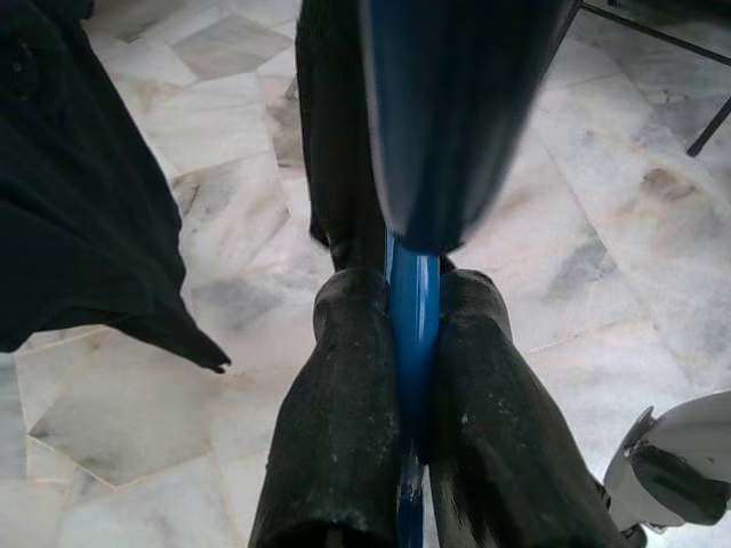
So how far is the spot at (182, 187) from the spot at (221, 38)? [cm]

Approximately 46.1 cm.

So how far is the spot at (179, 461) from the spot at (256, 348)? [cm]

Approximately 22.4 cm.

So how far is the spot at (392, 435) from the spot at (242, 450)? [cm]

Approximately 79.0 cm.

